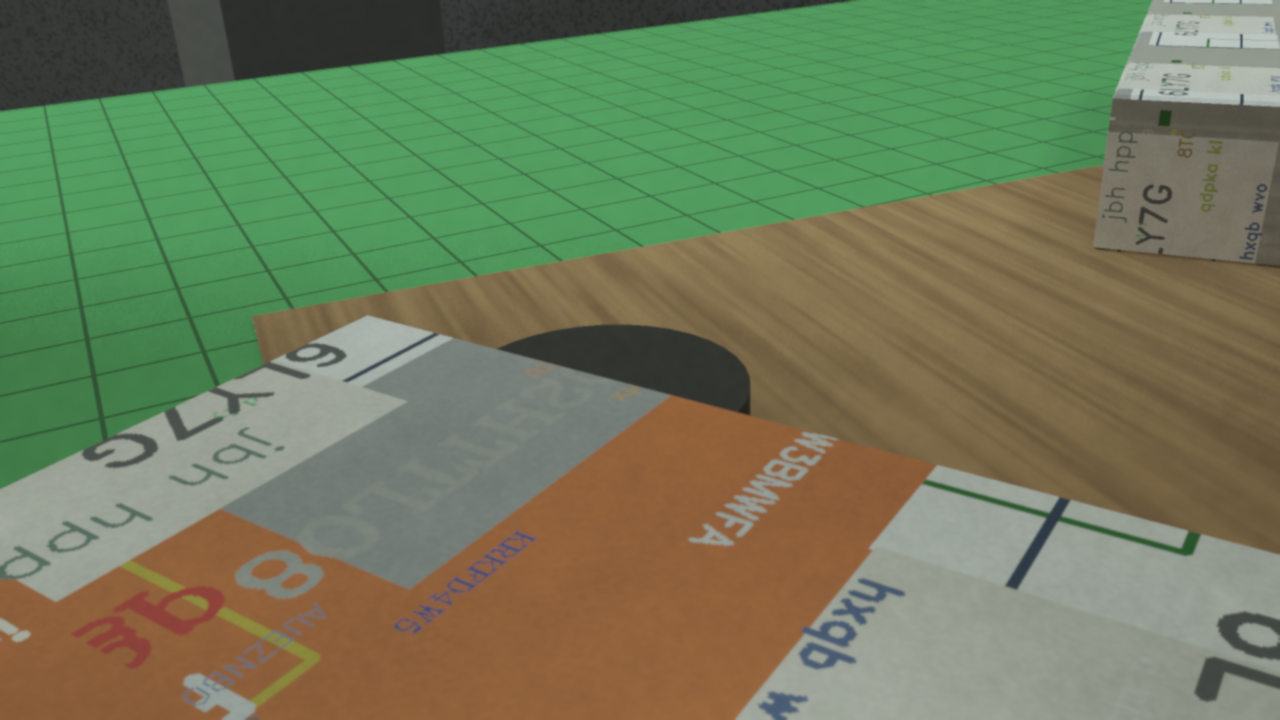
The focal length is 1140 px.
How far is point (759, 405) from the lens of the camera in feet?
0.687

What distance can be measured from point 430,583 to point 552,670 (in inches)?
0.70

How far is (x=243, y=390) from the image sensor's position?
0.146m

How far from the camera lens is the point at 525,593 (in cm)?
10.5

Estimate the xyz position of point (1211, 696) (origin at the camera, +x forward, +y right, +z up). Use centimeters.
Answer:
(8.9, 4.4, -2.6)

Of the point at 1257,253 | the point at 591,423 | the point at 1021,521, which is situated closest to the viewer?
the point at 1021,521

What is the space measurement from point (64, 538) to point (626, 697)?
63 mm

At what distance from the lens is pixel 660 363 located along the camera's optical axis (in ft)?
0.652

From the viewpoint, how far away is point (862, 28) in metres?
0.571

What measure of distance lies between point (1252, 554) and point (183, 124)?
0.424 metres

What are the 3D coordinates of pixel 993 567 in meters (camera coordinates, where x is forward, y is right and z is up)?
(0.105, 0.033, -0.019)

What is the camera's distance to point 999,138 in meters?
0.372

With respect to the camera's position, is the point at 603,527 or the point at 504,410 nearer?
the point at 603,527

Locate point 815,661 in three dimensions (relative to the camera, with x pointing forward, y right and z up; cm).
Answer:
(9.5, 1.5, -2.5)

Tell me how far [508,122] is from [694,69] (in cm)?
11.0

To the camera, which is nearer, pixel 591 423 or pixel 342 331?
pixel 591 423

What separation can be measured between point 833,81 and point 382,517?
382 mm

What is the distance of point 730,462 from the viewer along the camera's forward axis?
124 millimetres

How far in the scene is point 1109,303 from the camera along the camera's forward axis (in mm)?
245

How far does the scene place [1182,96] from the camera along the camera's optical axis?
0.254 metres

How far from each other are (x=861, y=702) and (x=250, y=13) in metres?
1.372

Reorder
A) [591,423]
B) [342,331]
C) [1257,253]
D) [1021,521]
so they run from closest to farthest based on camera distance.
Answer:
1. [1021,521]
2. [591,423]
3. [342,331]
4. [1257,253]

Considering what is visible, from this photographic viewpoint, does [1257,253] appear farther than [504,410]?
Yes
